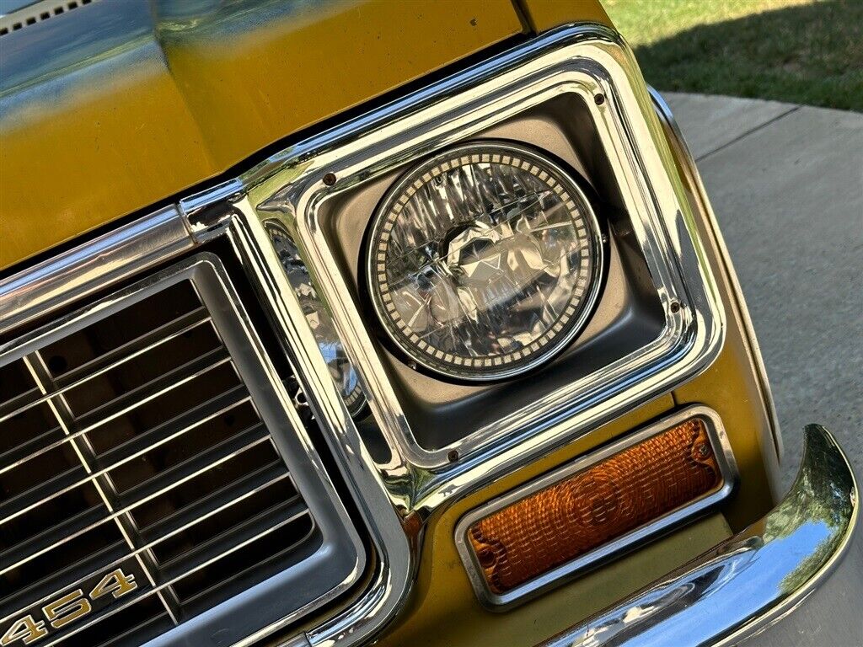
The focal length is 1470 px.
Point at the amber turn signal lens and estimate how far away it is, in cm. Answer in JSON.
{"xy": [596, 505], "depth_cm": 109.7}
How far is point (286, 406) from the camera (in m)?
1.045
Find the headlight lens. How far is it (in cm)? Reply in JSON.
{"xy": [483, 260], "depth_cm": 104.2}
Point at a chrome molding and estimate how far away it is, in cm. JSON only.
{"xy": [615, 543], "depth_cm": 110.7}
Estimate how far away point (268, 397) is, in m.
1.052
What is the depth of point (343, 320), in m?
1.028
